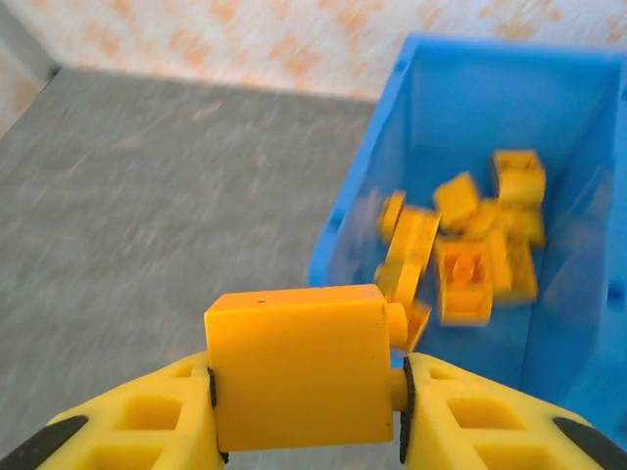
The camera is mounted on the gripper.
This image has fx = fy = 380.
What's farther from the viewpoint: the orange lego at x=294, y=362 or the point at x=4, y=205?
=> The point at x=4, y=205
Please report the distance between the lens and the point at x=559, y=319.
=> 23.4 cm
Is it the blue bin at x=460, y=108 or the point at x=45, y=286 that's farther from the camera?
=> The point at x=45, y=286
